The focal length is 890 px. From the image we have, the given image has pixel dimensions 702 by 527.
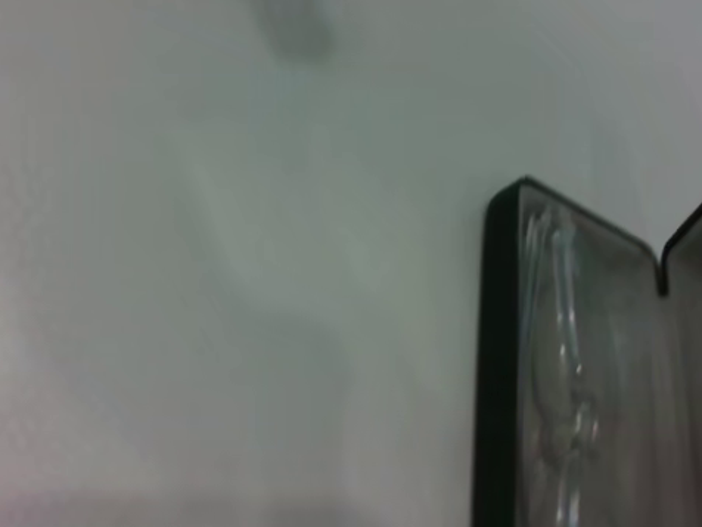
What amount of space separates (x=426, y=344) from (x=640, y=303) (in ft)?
0.28

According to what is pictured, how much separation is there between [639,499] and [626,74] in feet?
0.62

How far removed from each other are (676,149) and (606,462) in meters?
0.17

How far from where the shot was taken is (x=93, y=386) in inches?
7.22

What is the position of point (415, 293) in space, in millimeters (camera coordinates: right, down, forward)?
(18, 8, 250)

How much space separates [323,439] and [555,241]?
10.3cm

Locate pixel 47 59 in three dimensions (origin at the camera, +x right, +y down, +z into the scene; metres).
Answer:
(-0.069, -0.047, 0.205)

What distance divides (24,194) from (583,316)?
0.16 meters

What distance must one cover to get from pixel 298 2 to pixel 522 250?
9.9 cm

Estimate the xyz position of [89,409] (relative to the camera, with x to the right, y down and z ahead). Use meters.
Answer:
(-0.053, 0.029, 0.181)

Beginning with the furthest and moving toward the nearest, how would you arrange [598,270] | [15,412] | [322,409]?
[598,270]
[322,409]
[15,412]

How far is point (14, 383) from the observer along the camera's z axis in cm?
17.4

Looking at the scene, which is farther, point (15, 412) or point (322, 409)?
point (322, 409)

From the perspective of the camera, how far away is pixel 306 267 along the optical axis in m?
0.23

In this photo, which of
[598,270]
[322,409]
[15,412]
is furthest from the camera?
[598,270]

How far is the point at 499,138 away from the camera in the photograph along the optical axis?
0.30 m

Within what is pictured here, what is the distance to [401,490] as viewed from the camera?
0.728 feet

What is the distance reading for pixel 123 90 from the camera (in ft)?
0.71

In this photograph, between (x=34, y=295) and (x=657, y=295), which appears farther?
(x=657, y=295)

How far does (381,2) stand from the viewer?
0.29 m

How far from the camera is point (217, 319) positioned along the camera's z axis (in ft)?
0.68

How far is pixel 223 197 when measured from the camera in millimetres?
221
